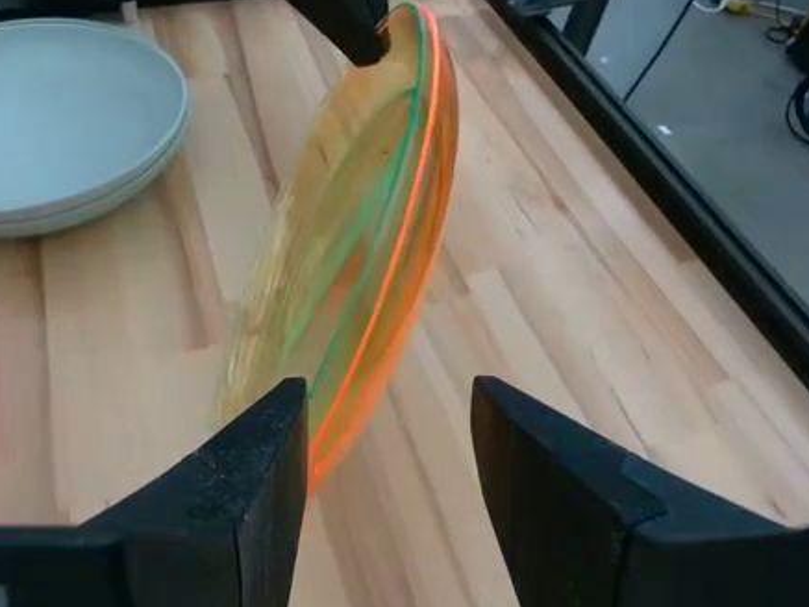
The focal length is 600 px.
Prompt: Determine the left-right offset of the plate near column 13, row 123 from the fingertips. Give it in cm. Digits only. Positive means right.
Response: -22.2

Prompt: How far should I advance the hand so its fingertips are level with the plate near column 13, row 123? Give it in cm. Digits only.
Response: 30.5

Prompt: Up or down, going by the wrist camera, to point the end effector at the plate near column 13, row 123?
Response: up

